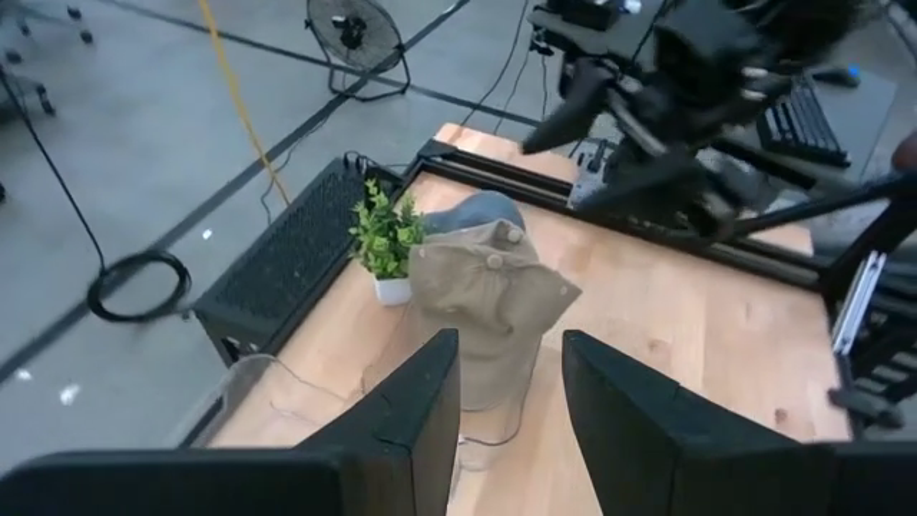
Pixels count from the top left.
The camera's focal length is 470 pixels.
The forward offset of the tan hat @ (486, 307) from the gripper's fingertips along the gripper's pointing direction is 33.1 centimeters.
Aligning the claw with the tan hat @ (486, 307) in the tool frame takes 1.3 centimeters to the right and 14.8 centimeters down.
